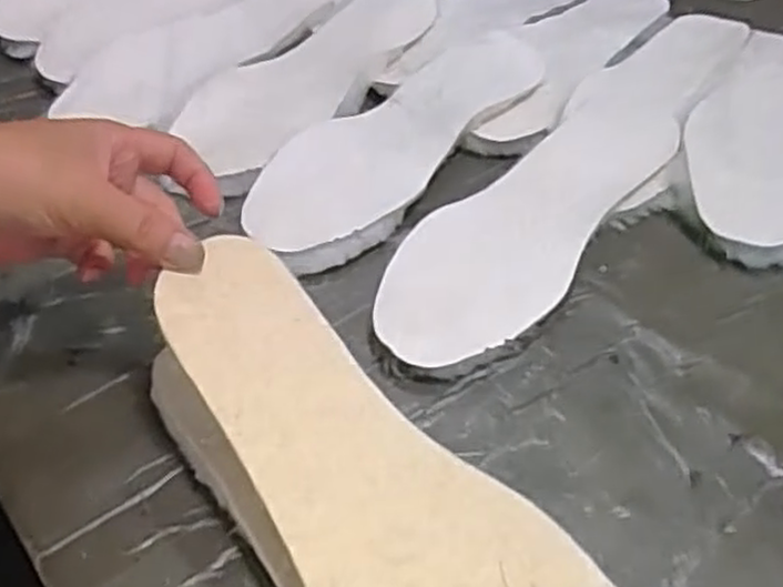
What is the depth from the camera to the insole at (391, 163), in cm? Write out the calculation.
Edge pixels: (500, 33), (277, 255)
Real size across the view ≈ 21.0 cm
Size in the image = sqrt((500 - 277)^2 + (255 - 33)^2) = 315 px
Focal length ≈ 830 px
Distance from the camera = focal length * real size / size in the image = 830 * 21.0 / 315 = 55.3 cm
